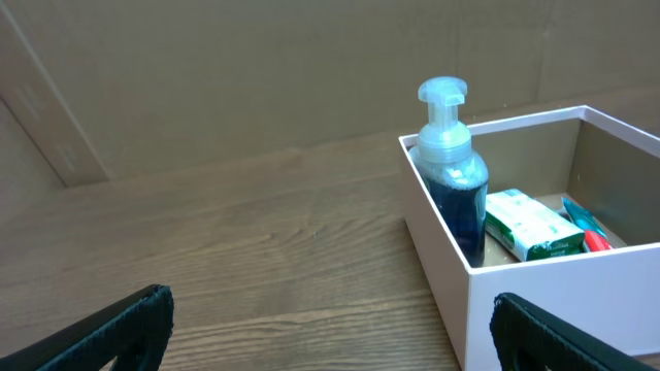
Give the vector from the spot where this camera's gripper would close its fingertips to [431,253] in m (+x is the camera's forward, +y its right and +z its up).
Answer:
(0.168, 0.080, -0.019)

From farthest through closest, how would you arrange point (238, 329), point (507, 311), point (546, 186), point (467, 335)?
1. point (546, 186)
2. point (238, 329)
3. point (467, 335)
4. point (507, 311)

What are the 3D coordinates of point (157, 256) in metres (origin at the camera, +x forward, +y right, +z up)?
(0.411, -0.215, -0.086)

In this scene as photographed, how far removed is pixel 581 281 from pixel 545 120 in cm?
19.8

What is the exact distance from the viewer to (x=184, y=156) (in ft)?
2.01

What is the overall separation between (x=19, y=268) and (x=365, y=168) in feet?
1.61

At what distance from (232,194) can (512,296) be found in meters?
0.47

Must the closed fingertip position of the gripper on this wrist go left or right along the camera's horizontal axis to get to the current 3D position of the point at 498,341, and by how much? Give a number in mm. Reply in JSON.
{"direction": "right", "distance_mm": 47}

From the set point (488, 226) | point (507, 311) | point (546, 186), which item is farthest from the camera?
point (546, 186)

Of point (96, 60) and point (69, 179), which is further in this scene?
point (69, 179)

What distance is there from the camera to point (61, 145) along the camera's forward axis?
1.932 ft

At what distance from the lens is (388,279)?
0.32 metres

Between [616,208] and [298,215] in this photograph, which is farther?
[298,215]

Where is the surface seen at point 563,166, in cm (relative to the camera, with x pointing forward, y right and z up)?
(35.5, 24.8, 2.2)

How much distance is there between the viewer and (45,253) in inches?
18.23

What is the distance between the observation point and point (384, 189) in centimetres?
44.7

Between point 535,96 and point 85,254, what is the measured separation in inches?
29.86

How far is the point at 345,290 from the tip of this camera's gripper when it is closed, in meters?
0.23

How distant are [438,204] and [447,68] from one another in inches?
14.67

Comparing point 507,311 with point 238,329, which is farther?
point 238,329

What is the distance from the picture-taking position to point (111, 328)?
70mm

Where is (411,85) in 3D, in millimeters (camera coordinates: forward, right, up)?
(571, 138, 174)

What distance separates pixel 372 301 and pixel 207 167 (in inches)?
17.13

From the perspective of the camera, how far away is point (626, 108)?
1.736 ft

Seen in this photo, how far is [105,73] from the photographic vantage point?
20.78 inches

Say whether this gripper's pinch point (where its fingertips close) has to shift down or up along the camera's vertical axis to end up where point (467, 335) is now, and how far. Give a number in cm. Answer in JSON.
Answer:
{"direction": "down", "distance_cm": 5.8}

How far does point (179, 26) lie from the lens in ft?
1.64
